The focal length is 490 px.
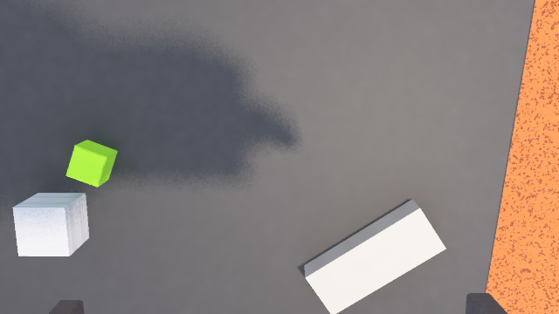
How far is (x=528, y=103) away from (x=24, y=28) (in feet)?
3.119

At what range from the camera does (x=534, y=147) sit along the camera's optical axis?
3.312 ft

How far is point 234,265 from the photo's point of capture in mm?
340

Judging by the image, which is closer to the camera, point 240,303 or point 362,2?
point 362,2

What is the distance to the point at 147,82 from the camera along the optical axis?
31.4 centimetres

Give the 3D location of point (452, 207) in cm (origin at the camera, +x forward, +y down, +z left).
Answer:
(32.8, 3.3, -11.5)

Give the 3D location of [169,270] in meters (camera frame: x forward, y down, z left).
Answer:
(0.341, 0.079, 0.077)

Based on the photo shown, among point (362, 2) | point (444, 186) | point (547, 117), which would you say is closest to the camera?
point (362, 2)

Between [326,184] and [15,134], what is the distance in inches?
8.13

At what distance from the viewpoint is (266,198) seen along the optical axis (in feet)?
1.080

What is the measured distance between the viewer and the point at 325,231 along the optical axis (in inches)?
13.13

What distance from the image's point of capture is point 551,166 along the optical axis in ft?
3.337

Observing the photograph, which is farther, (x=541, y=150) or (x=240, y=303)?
(x=541, y=150)

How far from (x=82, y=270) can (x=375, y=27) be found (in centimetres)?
25.5

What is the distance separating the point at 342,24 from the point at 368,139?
7.4cm

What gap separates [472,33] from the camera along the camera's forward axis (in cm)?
30.5

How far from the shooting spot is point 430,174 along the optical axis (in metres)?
0.324
